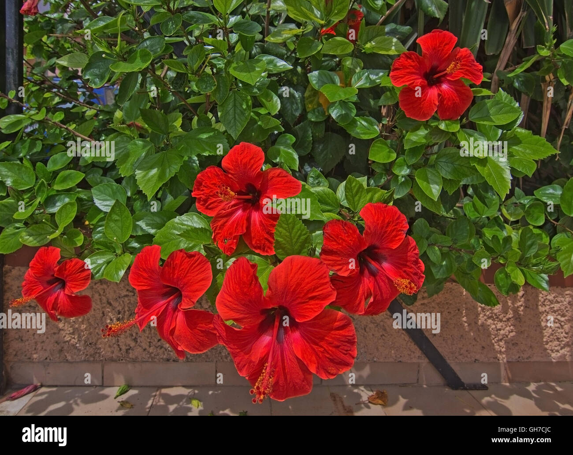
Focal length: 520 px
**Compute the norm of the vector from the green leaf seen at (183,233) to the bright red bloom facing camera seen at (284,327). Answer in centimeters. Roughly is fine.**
It's about 14 cm.

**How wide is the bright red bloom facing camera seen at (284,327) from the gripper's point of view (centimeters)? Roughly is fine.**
I'd estimate 12 cm.

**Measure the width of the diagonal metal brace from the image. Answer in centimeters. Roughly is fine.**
The diagonal metal brace: about 2 cm.

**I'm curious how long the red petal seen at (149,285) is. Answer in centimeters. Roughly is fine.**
Somewhere around 8 cm.

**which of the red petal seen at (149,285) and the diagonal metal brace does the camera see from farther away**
The farther one is the diagonal metal brace.

